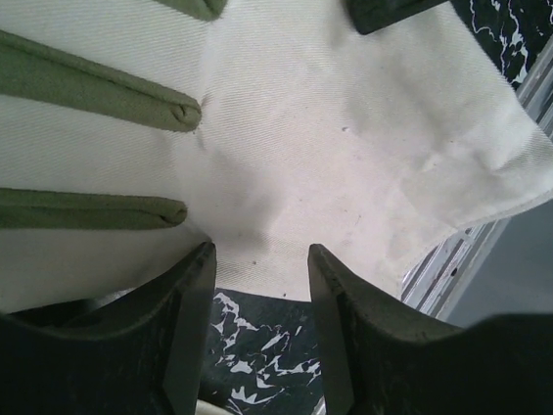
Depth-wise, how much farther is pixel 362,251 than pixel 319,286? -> It's 0.075m deeper.
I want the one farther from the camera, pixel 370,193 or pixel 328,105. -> Pixel 370,193 is farther.
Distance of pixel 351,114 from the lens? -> The camera is 0.158m from pixel 351,114.
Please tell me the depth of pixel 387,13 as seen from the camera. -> I'd estimate 0.119m.
